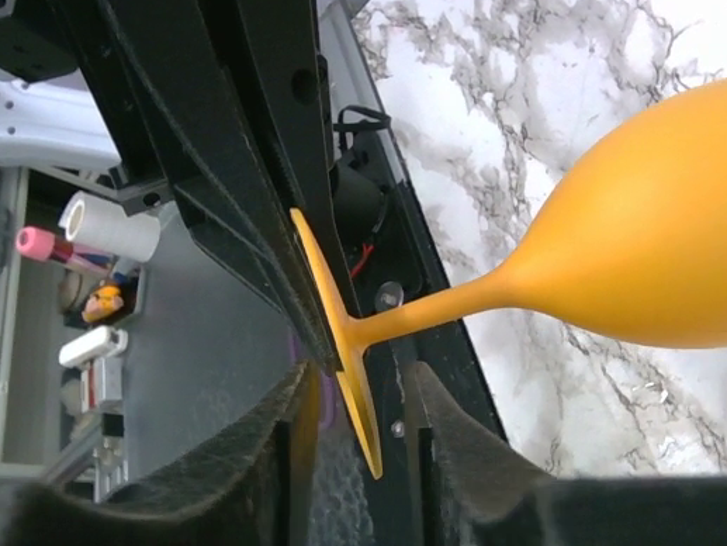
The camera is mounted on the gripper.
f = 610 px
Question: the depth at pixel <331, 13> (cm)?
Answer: ~68.6 centimeters

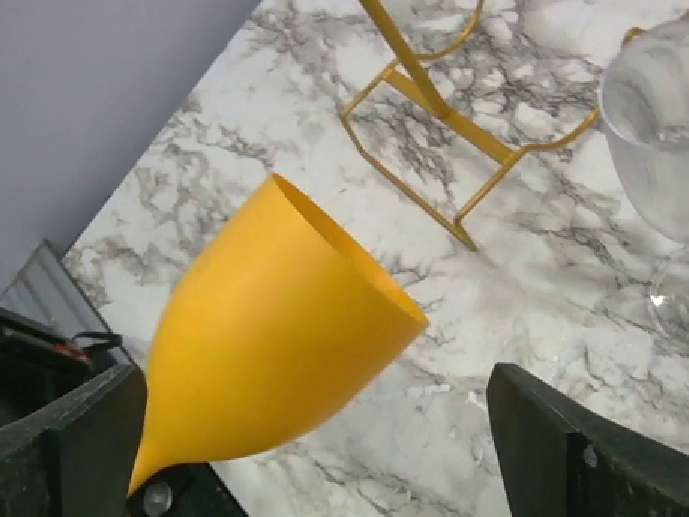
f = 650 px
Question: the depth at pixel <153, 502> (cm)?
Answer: ~52.1 centimeters

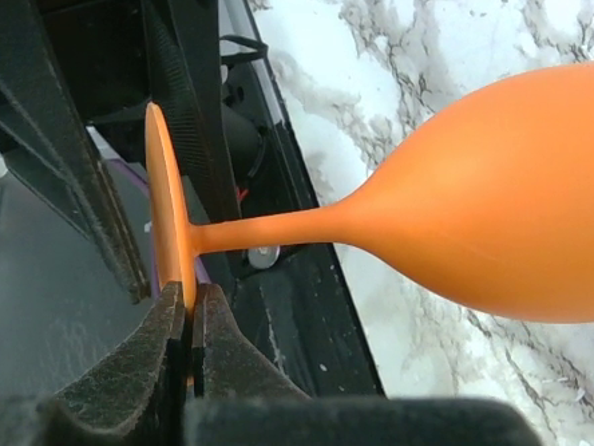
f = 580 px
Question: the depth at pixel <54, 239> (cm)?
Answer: ~63.1 centimeters

